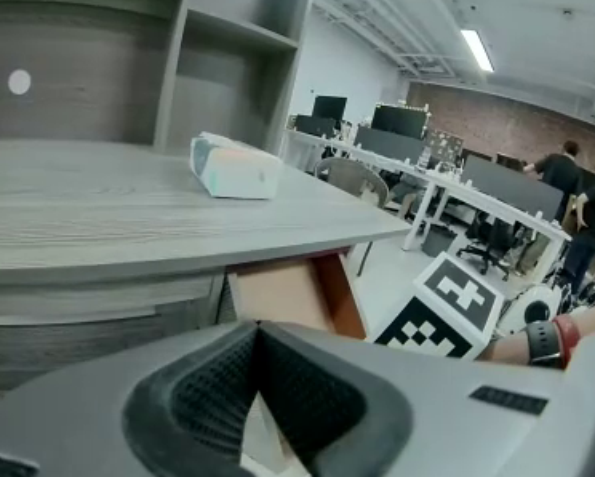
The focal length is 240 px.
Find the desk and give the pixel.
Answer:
(27, 199)

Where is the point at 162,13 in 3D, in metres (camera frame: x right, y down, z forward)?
(-0.246, -0.437, 0.298)

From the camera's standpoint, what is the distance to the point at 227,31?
349 mm

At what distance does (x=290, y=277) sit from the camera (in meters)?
0.354

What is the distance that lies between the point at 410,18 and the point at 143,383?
165.50 inches

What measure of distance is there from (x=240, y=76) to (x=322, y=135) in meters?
2.702

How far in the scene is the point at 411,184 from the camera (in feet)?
9.188

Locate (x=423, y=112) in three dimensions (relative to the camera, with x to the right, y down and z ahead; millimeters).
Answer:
(1222, -1127, 2017)

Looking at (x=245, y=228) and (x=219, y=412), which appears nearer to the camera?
(x=219, y=412)

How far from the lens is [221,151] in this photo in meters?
0.232

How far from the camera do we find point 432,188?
2030 millimetres

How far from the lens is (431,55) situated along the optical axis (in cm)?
326.0

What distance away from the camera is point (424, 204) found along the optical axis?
83.79 inches

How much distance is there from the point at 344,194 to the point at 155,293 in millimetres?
356

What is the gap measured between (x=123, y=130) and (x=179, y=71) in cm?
17.6

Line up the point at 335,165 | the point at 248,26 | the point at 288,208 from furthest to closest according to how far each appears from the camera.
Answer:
1. the point at 335,165
2. the point at 248,26
3. the point at 288,208

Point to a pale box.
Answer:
(235,168)

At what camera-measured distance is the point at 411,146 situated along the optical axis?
6.994ft

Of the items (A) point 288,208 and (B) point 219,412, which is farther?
(A) point 288,208
